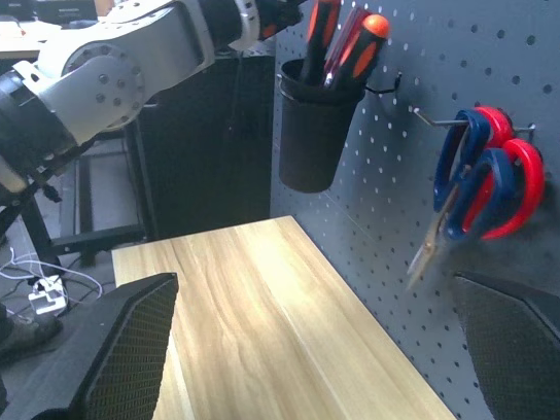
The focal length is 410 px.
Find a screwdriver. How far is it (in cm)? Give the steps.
Pixel: (360, 54)
Edges: (345, 47), (376, 61)
Size in the image = √((376 − 345)² + (61 − 47)²) = 34 px
Actual size ≈ 2.7 cm
Distance from the camera = focal length × actual size ÷ size in the image = 410 × 2.7 ÷ 34 = 32.6 cm
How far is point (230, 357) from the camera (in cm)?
43.6
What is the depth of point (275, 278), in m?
0.544
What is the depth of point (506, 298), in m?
0.080
